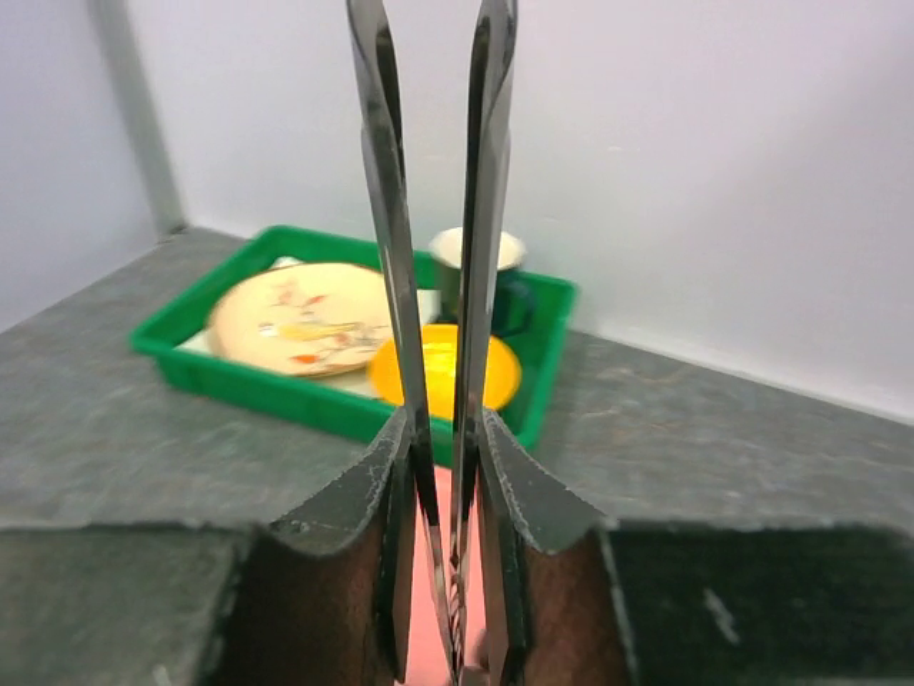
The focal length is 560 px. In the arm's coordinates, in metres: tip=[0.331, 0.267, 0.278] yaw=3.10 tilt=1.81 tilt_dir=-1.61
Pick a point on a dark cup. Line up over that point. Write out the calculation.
Dark cup: pixel (511, 313)
Going straight down, the gripper lands: below the picture
Offset right in the picture ≈ 0.066 m
Offset up in the picture ≈ 0.341 m
Picture right, in the arm's axes = (cos(yaw), sin(yaw)) = (cos(3.10), sin(3.10)) = (-0.999, 0.042)
Picture up, in the arm's axes = (-sin(yaw), cos(yaw)) = (-0.042, -0.999)
Move = offset right * picture right + offset up * picture up = 0.066 * (-0.999, 0.042) + 0.341 * (-0.042, -0.999) = (-0.080, -0.338) m
New position = tip + move = (0.331, 0.267) + (-0.080, -0.338) = (0.251, -0.071) m
Distance to move = sqrt((-0.080)^2 + (-0.338)^2) = 0.347 m
Already lined up (within 0.02 m)? 0.347 >= 0.02, so no
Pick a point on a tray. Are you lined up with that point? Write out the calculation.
Tray: pixel (334, 410)
Going straight down, the gripper lands: below the picture
Offset right in the picture ≈ -0.088 m
Offset up in the picture ≈ 0.233 m
Picture right, in the arm's axes = (cos(yaw), sin(yaw)) = (cos(3.10), sin(3.10)) = (-0.999, 0.042)
Picture up, in the arm's axes = (-sin(yaw), cos(yaw)) = (-0.042, -0.999)
Move = offset right * picture right + offset up * picture up = -0.088 * (-0.999, 0.042) + 0.233 * (-0.042, -0.999) = (0.078, -0.236) m
New position = tip + move = (0.331, 0.267) + (0.078, -0.236) = (0.409, 0.031) m
Distance to move = sqrt(0.078^2 + (-0.236)^2) = 0.249 m
Lined up (within 0.02 m)? 0.249 >= 0.02, so no
